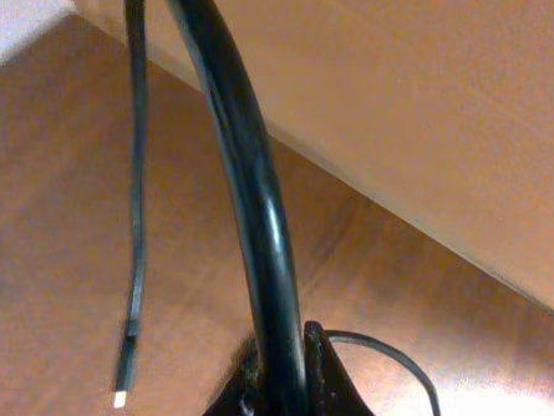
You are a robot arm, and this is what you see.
* **camera proximity the spot at (150, 392) vs the spot at (199, 0):** the spot at (199, 0)
* **measured depth of the spot at (189, 253):** 15.3 inches
* **the spot at (492, 292) / the spot at (189, 253) distance:** 11.9 inches
